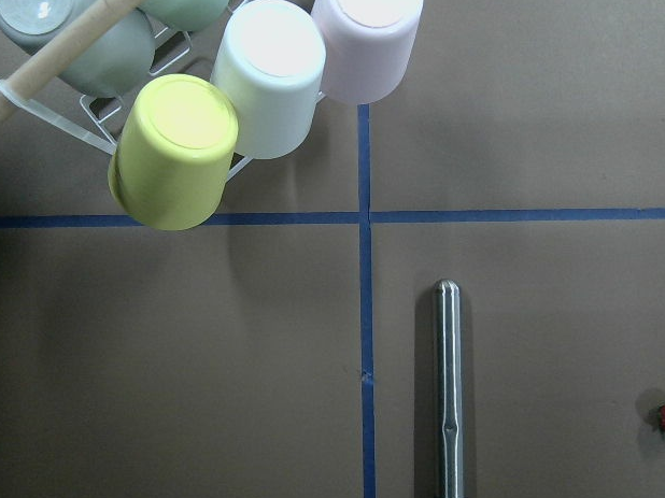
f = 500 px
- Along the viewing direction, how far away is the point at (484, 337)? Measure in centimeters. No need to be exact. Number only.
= 42
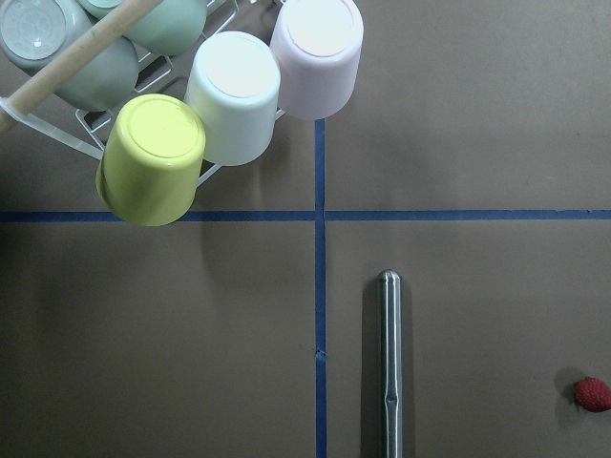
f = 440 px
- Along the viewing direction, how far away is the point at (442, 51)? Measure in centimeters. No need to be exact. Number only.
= 45
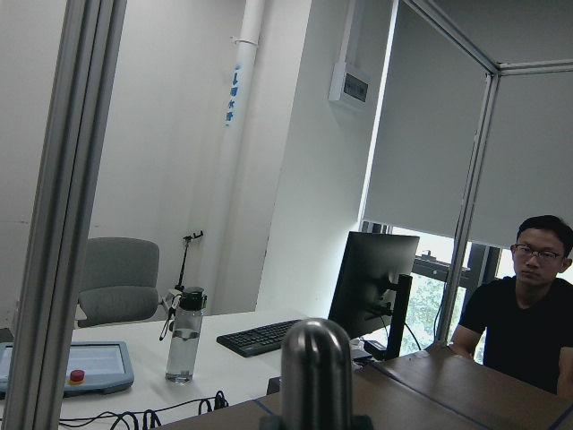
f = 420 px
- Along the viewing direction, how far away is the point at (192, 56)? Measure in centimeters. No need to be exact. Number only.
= 267
